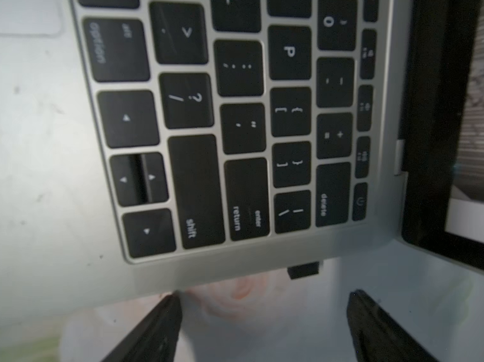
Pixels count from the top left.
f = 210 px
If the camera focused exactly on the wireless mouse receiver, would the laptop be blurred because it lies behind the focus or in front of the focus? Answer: in front of the focus
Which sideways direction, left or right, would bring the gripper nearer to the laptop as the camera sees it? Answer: left
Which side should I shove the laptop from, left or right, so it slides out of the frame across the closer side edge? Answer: right
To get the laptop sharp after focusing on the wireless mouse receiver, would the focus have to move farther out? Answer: no
